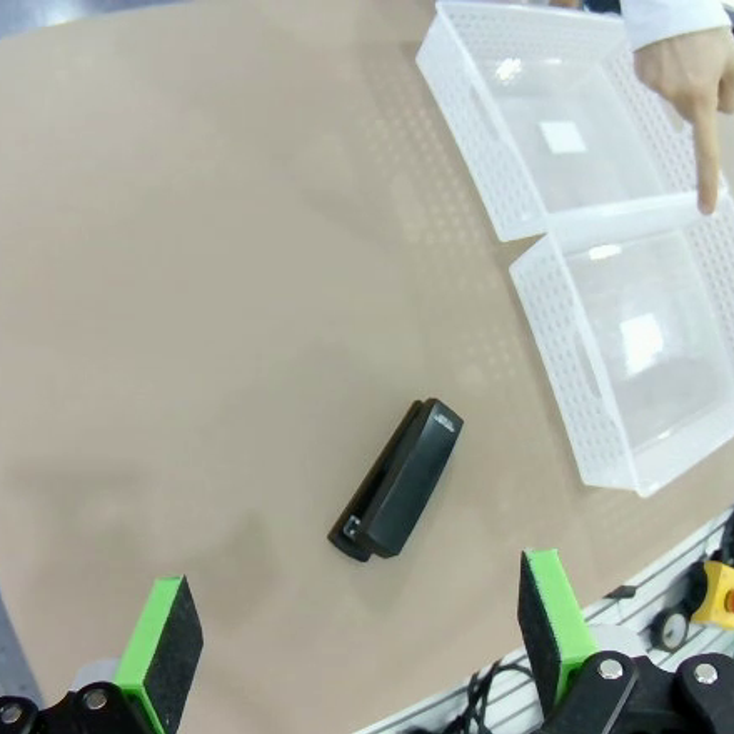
Figure out the length of the black stapler.
=> approx. 120 mm
